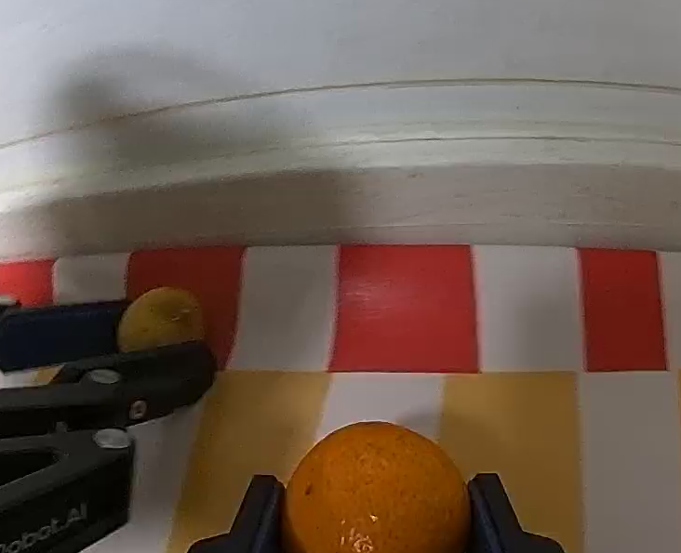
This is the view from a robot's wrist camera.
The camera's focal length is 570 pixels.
### Which lies at the greater depth: the point at (176, 506) or the larger round orange fruit at (376, 515)?
The point at (176, 506).

### What's the straight distance from the point at (575, 228) over to the larger round orange fruit at (376, 515) in mm?
About 116 mm.

### What's the z-distance of the point at (410, 218) from the camera in mm?
About 175 mm.

### What's the range from the camera to the point at (592, 178) in mm?
About 157 mm.

### Please report the distance between the lens and the point at (575, 228). Give it in mm.
About 168 mm.

### how far away is the point at (153, 378) from the camera in this shot
Give it in mm.
About 142 mm.

